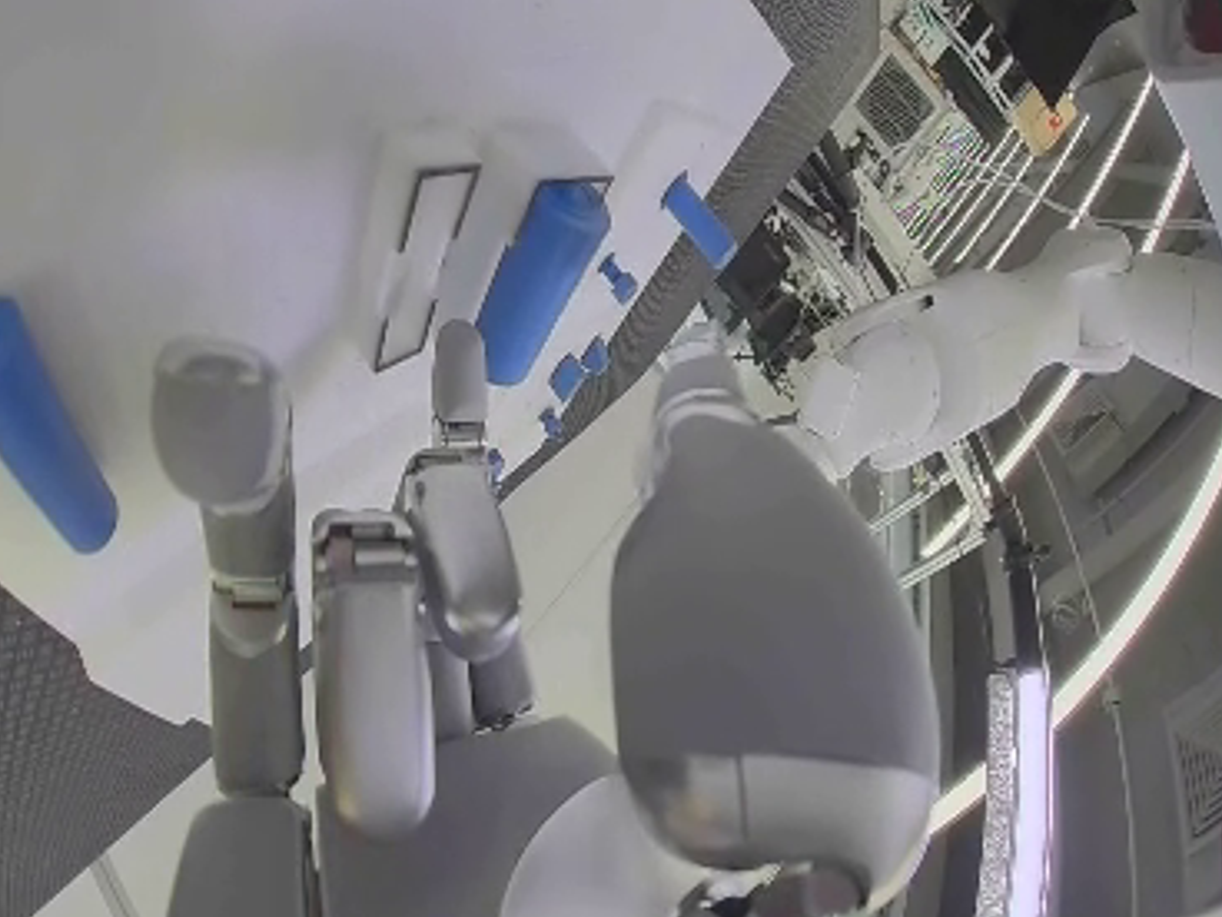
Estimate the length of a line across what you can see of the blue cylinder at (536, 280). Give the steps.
True size ≈ 2.2 cm
Opposite edges: (500, 262), (568, 296)
Size in the image = √((568 - 500)² + (296 - 262)²) = 76 px
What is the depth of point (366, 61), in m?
0.067
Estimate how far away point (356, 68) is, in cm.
6.6
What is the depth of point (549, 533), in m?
1.302
